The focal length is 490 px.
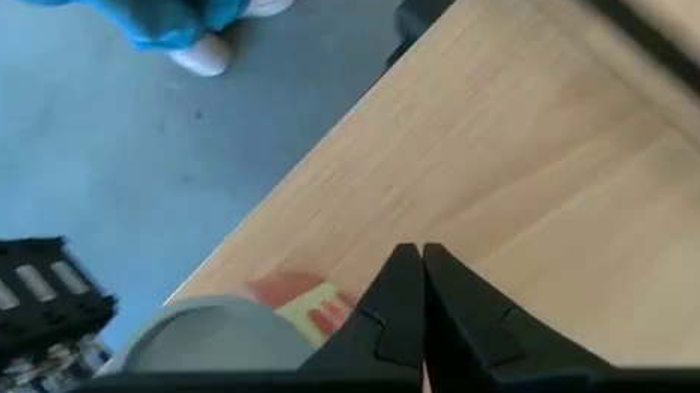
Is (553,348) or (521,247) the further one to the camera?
(521,247)

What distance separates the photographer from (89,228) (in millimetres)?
1230

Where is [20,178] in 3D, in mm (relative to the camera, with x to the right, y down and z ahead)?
(-845, -47, 1276)

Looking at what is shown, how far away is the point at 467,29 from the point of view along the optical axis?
16.7 centimetres

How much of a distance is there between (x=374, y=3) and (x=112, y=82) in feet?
2.225

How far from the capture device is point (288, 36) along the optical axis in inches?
44.53

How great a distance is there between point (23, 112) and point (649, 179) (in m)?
1.483

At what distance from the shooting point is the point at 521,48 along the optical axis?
0.536ft

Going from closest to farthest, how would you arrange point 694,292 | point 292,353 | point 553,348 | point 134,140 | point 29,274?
point 553,348
point 292,353
point 694,292
point 29,274
point 134,140

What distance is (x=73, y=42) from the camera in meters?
1.259

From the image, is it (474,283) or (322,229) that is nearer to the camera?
(474,283)

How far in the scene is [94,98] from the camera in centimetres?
124.1

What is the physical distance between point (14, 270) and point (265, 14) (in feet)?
2.646

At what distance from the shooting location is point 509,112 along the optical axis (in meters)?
0.164

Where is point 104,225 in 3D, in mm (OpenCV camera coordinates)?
(-602, 70, 1221)

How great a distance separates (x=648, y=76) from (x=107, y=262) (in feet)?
4.219

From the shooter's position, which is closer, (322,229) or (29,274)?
(322,229)

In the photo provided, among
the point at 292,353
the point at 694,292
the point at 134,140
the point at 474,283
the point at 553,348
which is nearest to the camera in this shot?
the point at 553,348

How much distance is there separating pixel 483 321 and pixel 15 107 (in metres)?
1.525

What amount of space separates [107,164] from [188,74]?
304mm

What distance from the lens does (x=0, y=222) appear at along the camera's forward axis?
1283 millimetres

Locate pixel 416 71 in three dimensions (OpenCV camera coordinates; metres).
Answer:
(0.023, -0.044, 0.170)

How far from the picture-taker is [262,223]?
179 millimetres
